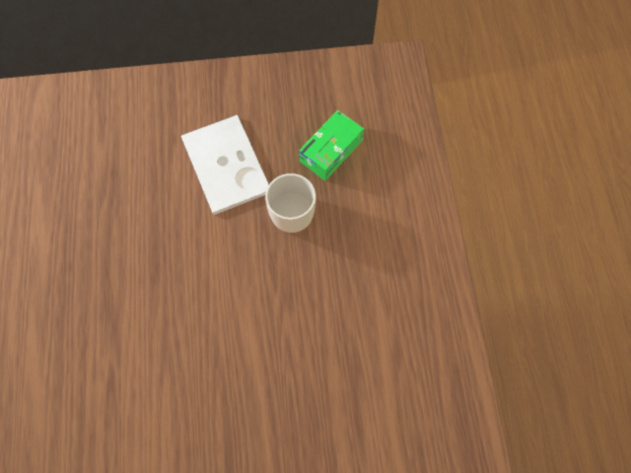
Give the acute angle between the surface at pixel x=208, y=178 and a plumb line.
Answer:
90°
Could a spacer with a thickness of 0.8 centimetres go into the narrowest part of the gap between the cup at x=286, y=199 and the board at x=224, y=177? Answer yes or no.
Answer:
Yes
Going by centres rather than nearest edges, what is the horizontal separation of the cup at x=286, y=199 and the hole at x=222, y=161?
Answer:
11.9 centimetres
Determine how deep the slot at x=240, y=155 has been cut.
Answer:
0.6 centimetres
